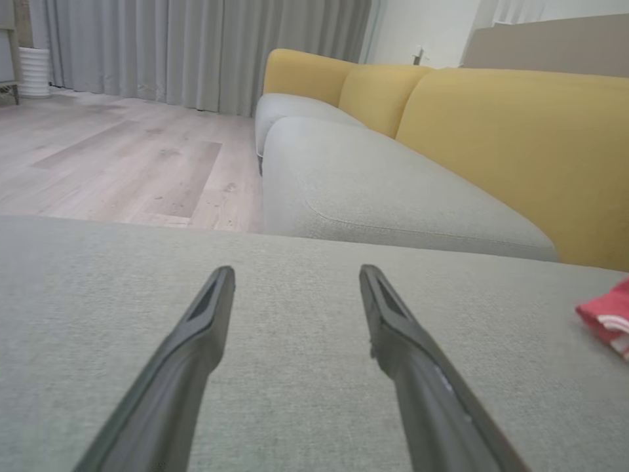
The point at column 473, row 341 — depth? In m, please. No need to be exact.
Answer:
Estimated at 0.24 m.
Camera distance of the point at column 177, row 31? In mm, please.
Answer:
Its depth is about 2946 mm.
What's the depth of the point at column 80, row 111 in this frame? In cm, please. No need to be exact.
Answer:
Approximately 227 cm.
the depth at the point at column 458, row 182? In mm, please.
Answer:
Estimated at 849 mm.
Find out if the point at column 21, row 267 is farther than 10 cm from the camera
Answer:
yes
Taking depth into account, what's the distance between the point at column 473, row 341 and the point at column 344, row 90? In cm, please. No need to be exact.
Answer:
Estimated: 253 cm.
